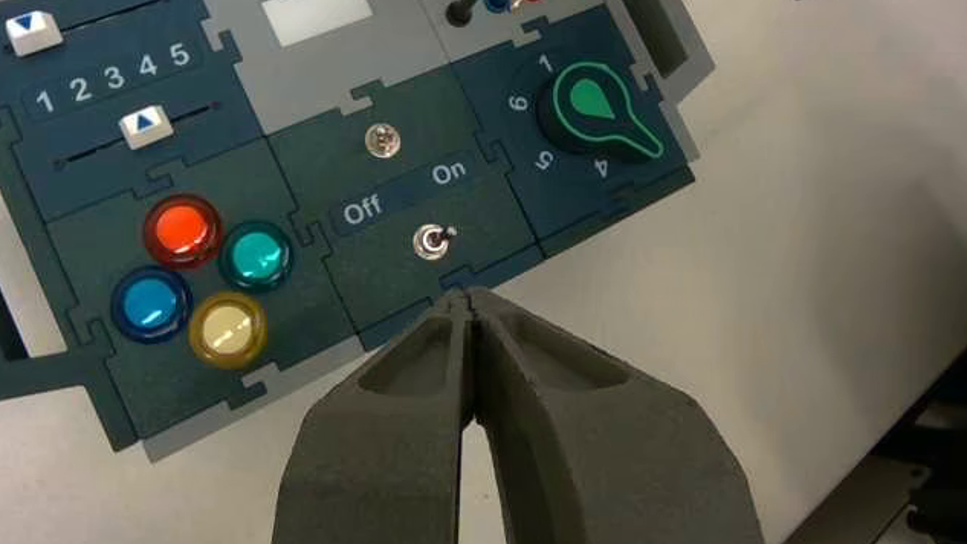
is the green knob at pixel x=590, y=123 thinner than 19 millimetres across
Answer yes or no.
no

